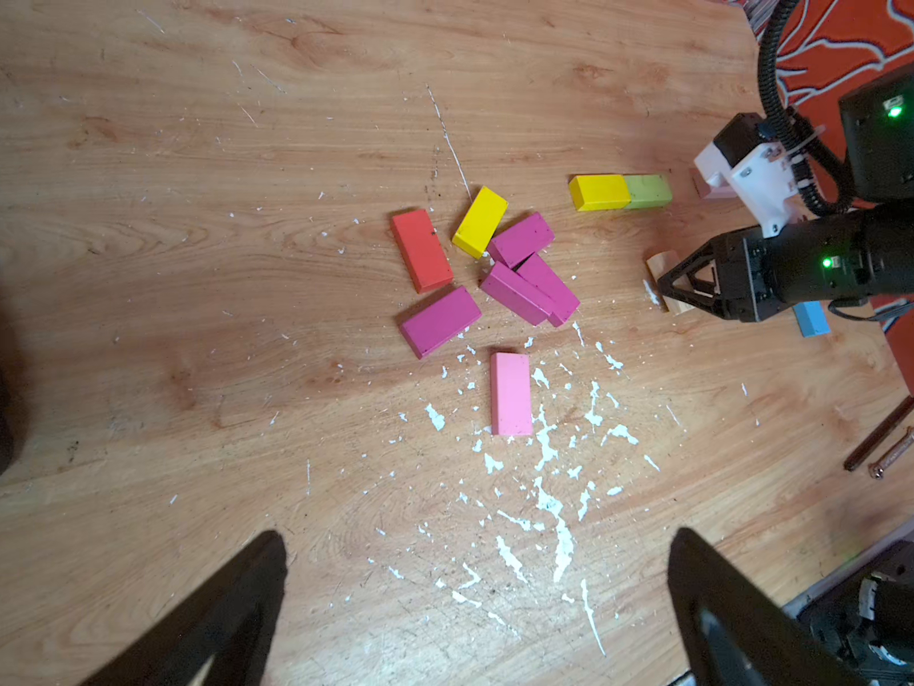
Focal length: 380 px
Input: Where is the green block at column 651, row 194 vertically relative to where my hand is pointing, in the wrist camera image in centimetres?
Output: 2.6 cm up
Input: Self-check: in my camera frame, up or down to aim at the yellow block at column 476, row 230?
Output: up
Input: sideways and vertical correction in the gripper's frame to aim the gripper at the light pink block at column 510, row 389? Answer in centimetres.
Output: 2.7 cm right, 8.5 cm down
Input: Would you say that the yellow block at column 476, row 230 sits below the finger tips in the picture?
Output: no
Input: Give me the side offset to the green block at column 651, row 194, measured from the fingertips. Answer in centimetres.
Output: 18.7 cm right
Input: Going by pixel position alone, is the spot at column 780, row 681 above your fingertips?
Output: no
